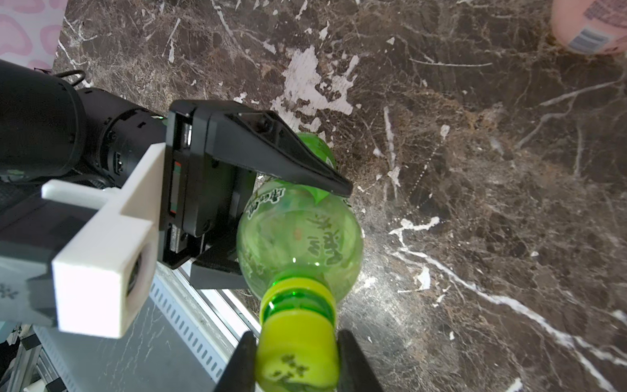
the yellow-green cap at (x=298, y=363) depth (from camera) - 8 cm
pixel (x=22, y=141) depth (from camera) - 13 cm
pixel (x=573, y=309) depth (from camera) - 24 cm
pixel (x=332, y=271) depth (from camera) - 13 cm
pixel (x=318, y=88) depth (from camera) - 30 cm
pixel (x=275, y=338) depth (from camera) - 8 cm
